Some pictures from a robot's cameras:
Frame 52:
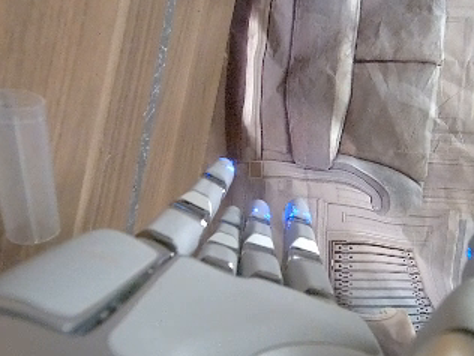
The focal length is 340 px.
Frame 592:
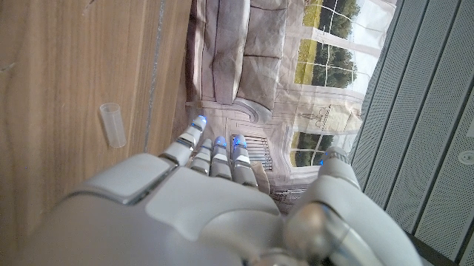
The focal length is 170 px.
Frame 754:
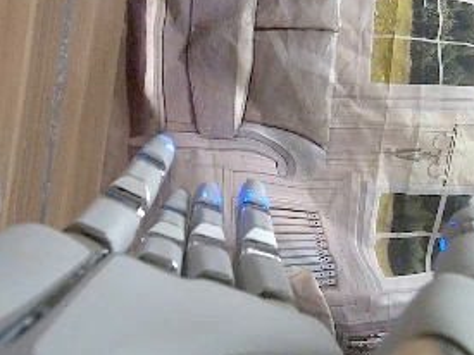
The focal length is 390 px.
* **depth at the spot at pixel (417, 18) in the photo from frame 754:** 67.5 cm
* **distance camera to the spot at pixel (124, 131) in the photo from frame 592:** 30.2 cm
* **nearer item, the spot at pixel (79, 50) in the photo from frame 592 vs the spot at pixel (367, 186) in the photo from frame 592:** the spot at pixel (79, 50) in the photo from frame 592
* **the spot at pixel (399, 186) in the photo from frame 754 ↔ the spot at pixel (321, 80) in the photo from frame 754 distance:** 24.1 cm
